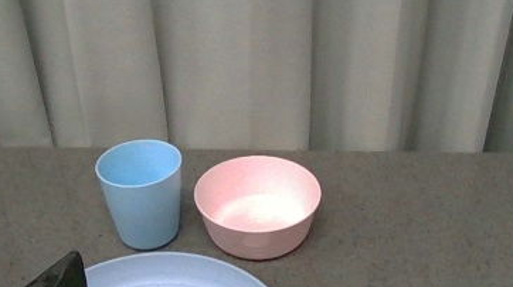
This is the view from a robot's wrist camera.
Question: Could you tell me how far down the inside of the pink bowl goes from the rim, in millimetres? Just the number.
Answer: 42

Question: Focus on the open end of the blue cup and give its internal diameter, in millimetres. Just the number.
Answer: 70

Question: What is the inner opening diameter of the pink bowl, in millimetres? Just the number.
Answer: 112

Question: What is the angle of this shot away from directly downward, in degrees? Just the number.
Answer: 59

